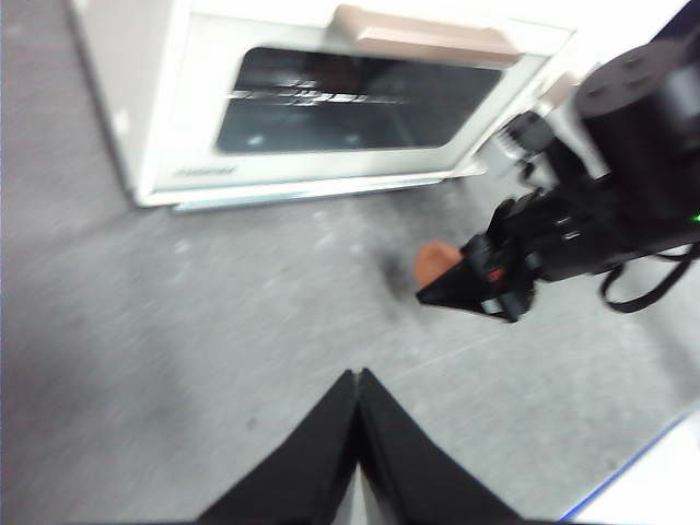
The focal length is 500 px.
> When you look at this picture and think about how far things are from the camera, which would you say is nearer, the egg at <438, 261> or point <50, 202>? Return JSON.
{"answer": "point <50, 202>"}
> What's the distance to point <662, 452> from the camera position (inches)? Roughly is fine. Return JSON.
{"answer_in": 19}
> What is the depth value of point <98, 221> (inches)? Roughly is fine. Return JSON.
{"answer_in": 14}
> Out of point <588, 82> and point <559, 339>, which one is the farther away? Return JSON.
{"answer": "point <559, 339>"}
> From this vantage point, how far off is point <278, 249> (inches)? Roughly is fine. Return JSON.
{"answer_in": 16}
> What's the range from the camera to point <238, 38> (inches)? Roughly is fine. Return JSON.
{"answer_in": 10}
